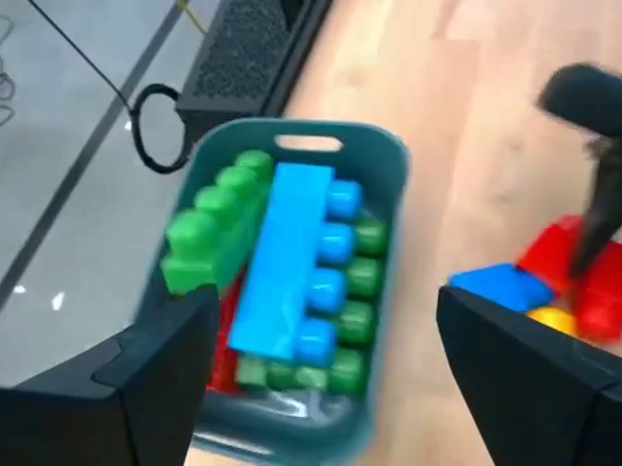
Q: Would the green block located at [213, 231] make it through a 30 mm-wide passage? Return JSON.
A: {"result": false}
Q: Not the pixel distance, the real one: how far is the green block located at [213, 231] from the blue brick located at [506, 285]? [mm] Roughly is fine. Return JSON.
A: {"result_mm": 176}
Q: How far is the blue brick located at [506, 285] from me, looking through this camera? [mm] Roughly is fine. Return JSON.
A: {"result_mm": 250}
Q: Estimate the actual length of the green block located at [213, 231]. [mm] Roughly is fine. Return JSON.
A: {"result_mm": 107}
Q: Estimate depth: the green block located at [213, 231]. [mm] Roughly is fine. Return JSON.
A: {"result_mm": 234}
